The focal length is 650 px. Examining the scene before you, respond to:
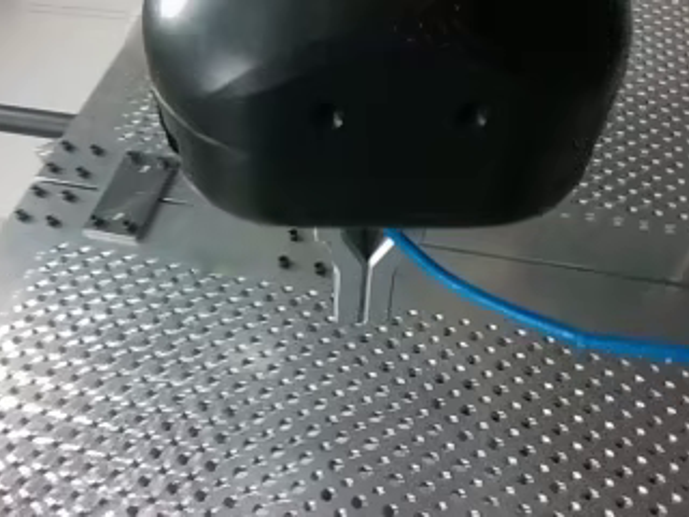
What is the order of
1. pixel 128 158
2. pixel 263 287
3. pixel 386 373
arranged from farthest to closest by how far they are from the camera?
pixel 128 158
pixel 263 287
pixel 386 373

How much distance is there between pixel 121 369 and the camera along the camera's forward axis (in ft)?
1.564

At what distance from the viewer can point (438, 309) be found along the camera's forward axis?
50.3 cm

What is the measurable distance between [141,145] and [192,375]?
258 mm

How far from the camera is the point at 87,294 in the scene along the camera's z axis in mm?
519

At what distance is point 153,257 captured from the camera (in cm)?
53.9

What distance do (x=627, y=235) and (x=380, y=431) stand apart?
10.40 inches

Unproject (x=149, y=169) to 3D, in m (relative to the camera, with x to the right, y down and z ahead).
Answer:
(-0.179, -0.082, 0.595)

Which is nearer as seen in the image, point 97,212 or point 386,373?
point 386,373

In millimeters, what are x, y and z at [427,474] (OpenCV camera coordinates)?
(54, 141, 426)

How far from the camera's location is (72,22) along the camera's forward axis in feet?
6.368

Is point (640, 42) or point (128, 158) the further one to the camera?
point (640, 42)

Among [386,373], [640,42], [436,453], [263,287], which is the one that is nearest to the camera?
[436,453]

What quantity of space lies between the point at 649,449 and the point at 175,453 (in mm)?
315

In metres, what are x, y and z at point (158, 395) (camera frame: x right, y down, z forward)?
(-0.134, 0.099, 0.463)

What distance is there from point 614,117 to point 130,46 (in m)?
0.504

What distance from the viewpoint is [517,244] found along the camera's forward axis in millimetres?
539

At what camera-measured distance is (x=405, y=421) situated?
45.1cm

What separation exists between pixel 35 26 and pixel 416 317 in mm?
1881

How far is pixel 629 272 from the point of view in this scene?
0.521 meters

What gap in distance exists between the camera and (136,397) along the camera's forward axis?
0.463 metres

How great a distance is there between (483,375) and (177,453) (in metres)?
0.221

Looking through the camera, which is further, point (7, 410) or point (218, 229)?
point (218, 229)
